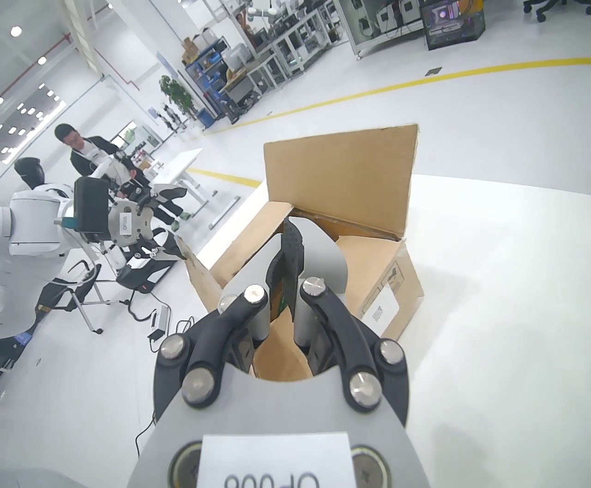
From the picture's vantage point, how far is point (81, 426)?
155.3 centimetres

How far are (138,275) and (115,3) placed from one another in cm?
527.4

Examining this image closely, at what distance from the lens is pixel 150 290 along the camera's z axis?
2.249 m

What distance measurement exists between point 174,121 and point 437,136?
264.55 inches

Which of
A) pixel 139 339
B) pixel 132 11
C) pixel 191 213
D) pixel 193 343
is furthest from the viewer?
pixel 132 11

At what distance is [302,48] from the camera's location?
4365 mm

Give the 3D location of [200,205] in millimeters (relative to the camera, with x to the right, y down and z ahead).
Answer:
(-1130, -376, 2906)

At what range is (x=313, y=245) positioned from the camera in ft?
0.328

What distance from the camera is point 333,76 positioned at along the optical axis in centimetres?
326.8

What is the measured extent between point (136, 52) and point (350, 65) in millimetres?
5253

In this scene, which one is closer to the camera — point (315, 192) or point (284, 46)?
point (315, 192)

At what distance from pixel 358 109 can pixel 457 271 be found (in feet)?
7.672

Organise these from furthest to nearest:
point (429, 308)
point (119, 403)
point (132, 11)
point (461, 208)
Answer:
point (132, 11) > point (119, 403) > point (461, 208) > point (429, 308)

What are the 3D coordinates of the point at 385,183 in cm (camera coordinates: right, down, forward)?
(10.8, -5.5, 23.7)

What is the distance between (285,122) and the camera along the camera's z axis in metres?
3.150

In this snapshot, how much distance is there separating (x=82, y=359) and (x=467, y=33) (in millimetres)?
4969

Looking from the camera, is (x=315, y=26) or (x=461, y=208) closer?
(x=461, y=208)

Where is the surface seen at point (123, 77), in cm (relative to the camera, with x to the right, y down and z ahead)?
(-392.8, -381.6, 508.2)

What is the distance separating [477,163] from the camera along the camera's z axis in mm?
1101

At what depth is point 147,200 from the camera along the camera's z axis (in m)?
0.358

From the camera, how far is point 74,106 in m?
4.788

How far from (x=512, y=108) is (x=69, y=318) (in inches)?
203.89

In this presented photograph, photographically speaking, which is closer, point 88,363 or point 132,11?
point 88,363
